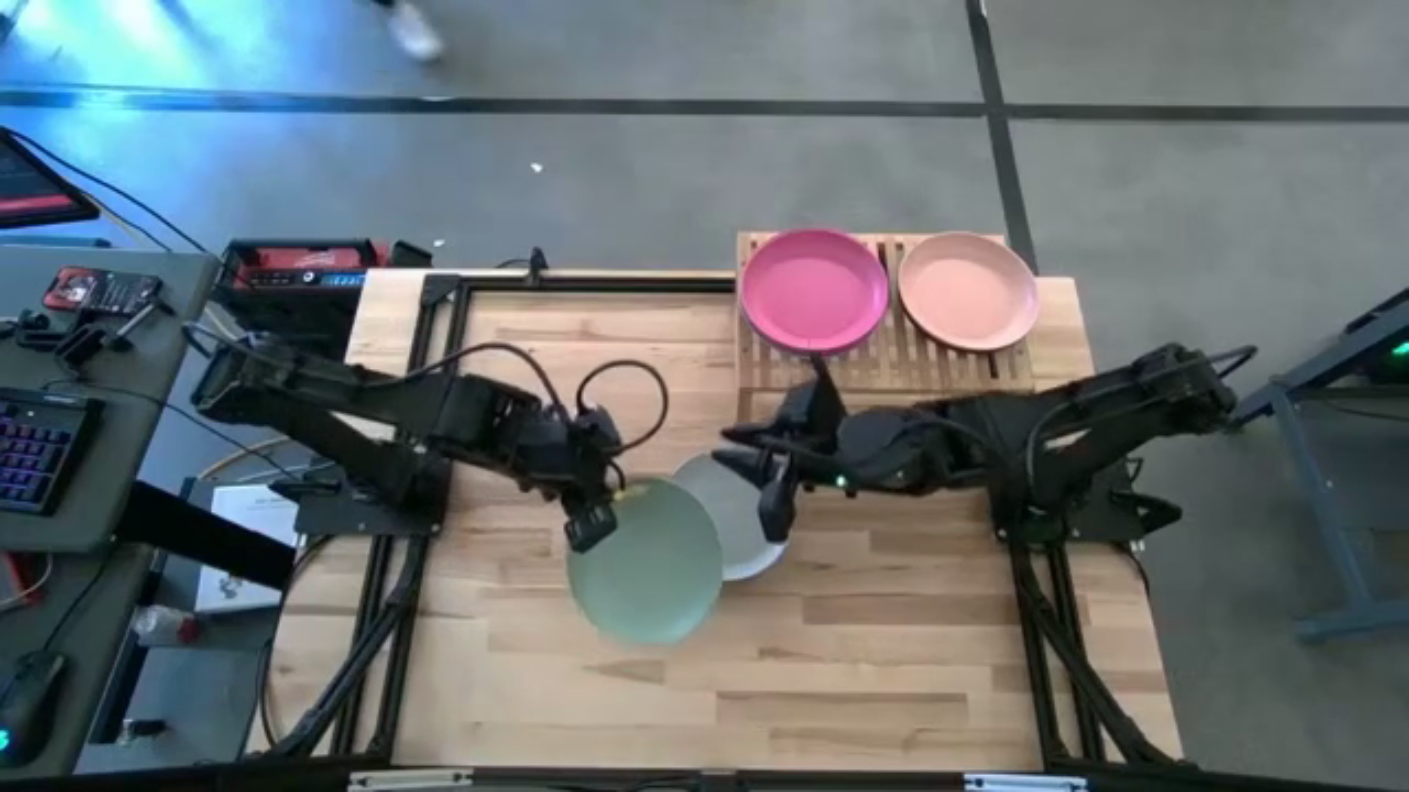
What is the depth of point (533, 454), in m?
0.66
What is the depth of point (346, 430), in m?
0.83
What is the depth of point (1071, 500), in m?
0.90
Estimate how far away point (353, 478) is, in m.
0.89
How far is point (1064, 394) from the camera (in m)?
0.63
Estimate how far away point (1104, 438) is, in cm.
79.8
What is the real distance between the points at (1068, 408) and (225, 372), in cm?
79.3
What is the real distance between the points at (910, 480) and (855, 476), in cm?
6.4
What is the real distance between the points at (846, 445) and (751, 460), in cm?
9.2
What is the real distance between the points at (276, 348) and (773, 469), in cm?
47.3
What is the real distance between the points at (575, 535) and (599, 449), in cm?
12.0
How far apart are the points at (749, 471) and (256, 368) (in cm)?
46.5
